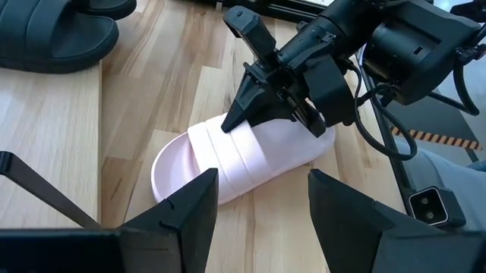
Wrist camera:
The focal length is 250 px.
Q: Sorting the pink slide located at 252,154 and the strap located at 29,16 by pixel x in descending order, which comes first, the strap located at 29,16 or the pink slide located at 252,154? Format: JSON
A: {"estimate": "the pink slide"}
Q: Scanning the picture right to left like Arabic text, which would you reach first, the pink slide located at 252,154 or the strap located at 29,16? Format: JSON
A: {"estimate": "the pink slide"}
Q: If the camera image were accidentally flipped horizontally twice, which side of the gripper would the black slide sandal located at 56,40 be on, right or left? Format: JSON
A: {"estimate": "left"}
